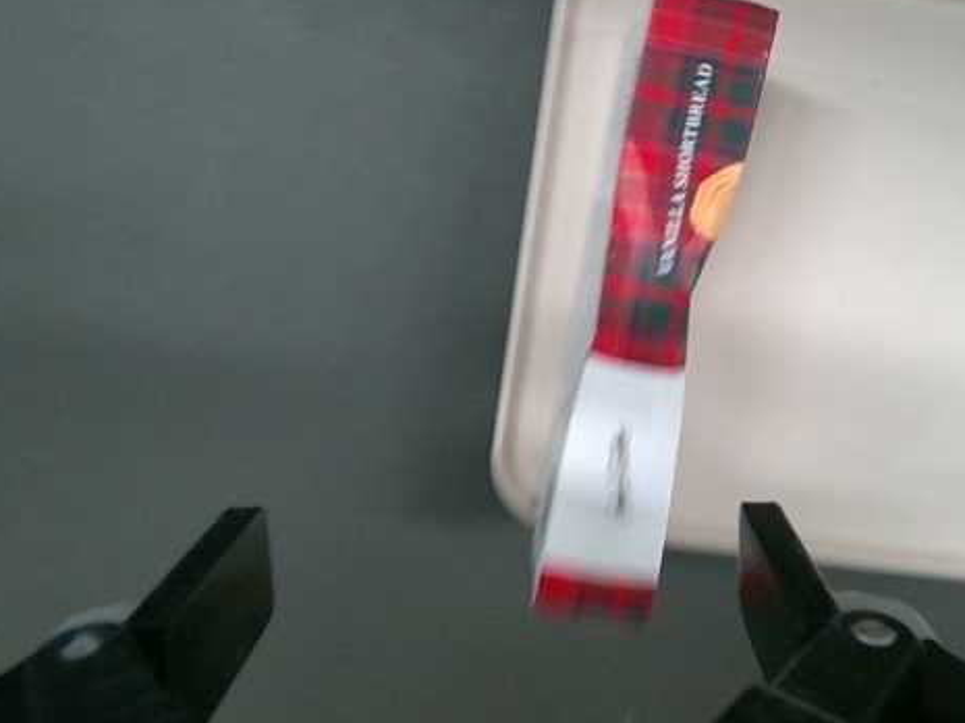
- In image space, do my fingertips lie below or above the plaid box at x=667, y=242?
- In the picture, the fingertips are below the plaid box at x=667, y=242.
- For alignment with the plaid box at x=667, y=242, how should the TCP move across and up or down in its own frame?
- The in-plane displacement from the gripper axis to the plaid box at x=667, y=242 amounts to 0.047m to the right and 0.039m up.
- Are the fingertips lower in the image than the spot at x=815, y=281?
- Yes.
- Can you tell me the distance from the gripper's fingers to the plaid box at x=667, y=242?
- The fingertips are 0.118m from the plaid box at x=667, y=242.
